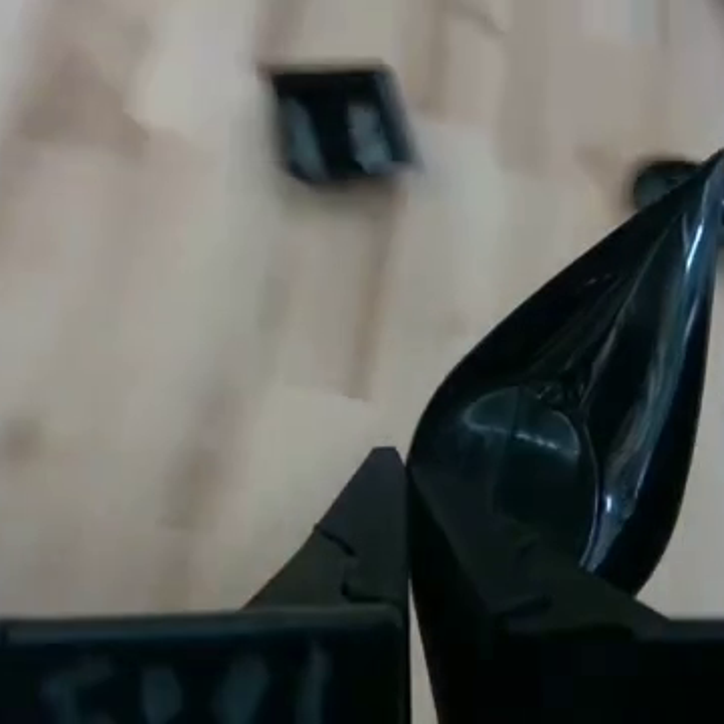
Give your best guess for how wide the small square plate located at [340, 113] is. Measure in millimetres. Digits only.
60

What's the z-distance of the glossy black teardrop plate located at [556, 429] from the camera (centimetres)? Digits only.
12.1

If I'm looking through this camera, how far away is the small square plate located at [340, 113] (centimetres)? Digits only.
30.3

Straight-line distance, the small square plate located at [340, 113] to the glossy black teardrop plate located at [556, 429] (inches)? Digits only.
8.9

